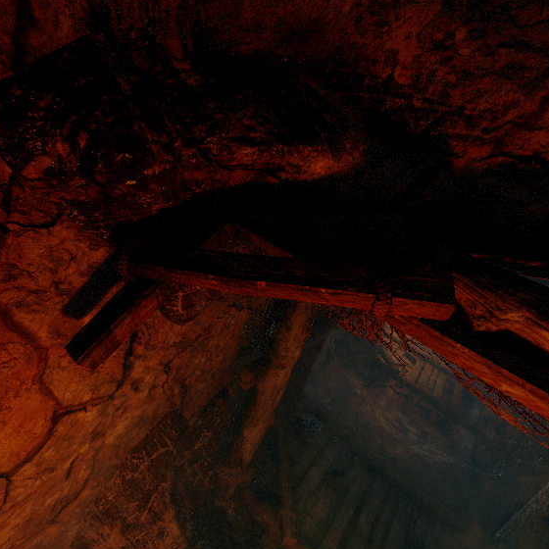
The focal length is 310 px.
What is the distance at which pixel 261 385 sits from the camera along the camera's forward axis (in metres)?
3.92

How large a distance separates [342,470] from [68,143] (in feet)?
23.0

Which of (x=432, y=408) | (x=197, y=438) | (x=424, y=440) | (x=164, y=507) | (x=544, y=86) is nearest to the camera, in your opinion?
(x=544, y=86)

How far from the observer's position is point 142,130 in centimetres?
159

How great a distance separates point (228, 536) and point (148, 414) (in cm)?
244

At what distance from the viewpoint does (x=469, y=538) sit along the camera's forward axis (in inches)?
217

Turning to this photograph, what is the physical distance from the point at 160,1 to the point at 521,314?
223cm

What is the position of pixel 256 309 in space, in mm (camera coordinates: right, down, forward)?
(-235, 443, 4078)

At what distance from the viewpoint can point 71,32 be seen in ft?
4.60

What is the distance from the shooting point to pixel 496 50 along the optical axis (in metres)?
1.52

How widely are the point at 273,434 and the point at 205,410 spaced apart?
2.07m

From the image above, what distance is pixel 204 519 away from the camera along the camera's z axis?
458 cm

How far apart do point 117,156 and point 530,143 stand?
212 cm

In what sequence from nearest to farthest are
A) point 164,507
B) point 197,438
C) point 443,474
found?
point 164,507, point 197,438, point 443,474

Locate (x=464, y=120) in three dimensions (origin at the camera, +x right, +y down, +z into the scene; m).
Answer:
(1.04, -0.84, 1.68)

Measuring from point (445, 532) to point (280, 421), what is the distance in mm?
3317

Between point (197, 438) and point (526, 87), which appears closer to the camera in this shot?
point (526, 87)

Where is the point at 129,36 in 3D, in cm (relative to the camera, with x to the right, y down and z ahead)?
(-74, -121, 155)

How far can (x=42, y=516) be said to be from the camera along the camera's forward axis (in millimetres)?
2901

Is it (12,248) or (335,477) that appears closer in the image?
(12,248)

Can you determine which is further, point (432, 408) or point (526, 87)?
point (432, 408)

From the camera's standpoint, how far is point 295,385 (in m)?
6.91

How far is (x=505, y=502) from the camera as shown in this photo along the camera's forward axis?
20.2 ft
